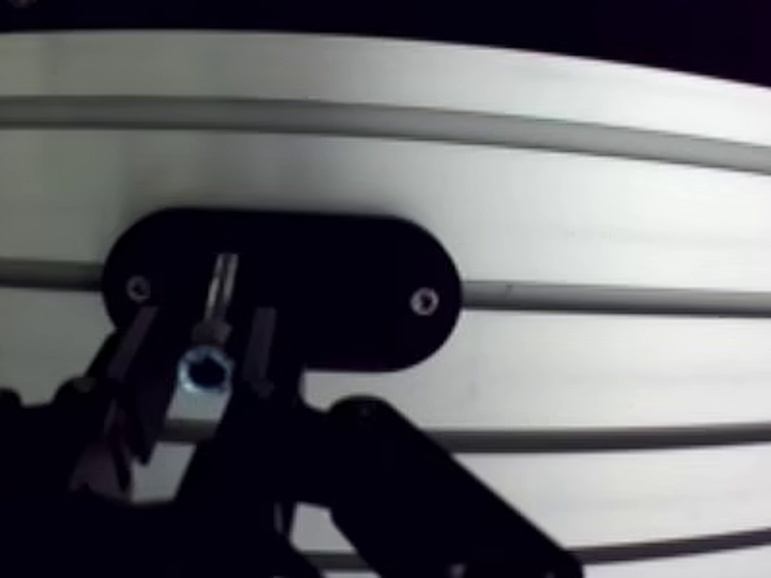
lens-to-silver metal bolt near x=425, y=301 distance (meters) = 0.210
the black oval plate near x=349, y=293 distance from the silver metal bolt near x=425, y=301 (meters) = 0.022
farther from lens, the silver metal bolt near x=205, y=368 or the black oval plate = black oval plate
